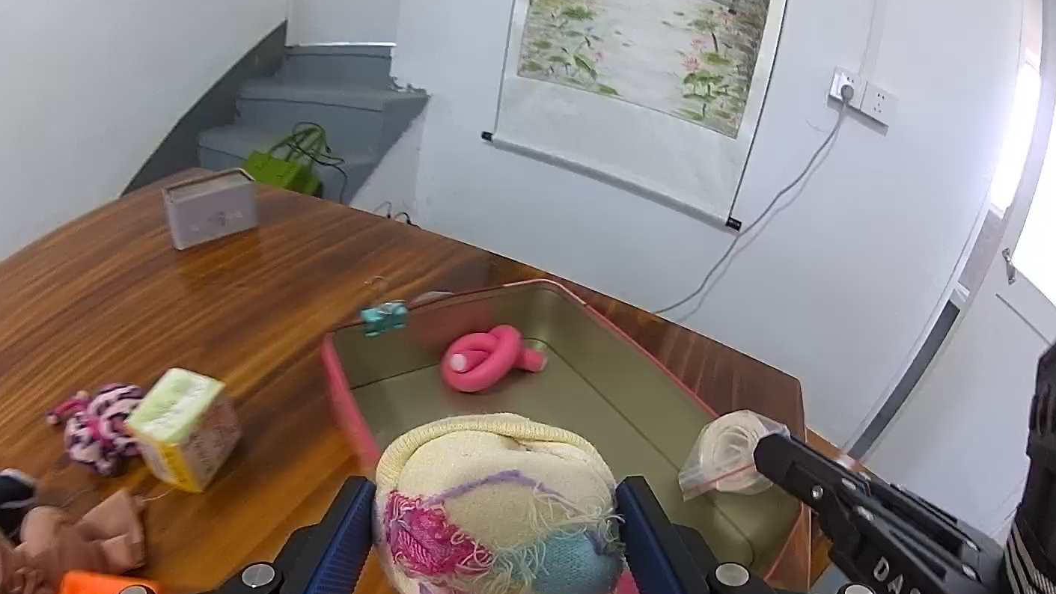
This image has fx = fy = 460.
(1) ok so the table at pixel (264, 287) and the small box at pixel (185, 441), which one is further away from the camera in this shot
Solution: The table is deeper.
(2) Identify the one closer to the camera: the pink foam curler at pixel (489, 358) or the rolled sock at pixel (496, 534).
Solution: The rolled sock is the nearer one.
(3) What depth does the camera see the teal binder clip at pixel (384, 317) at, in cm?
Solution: 27.2 centimetres.
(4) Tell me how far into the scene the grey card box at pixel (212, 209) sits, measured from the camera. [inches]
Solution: Roughly 16.7 inches.
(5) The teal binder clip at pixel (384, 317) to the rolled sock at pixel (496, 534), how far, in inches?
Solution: They're about 8.2 inches apart.
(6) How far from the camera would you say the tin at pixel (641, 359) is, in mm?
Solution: It's 286 millimetres away.
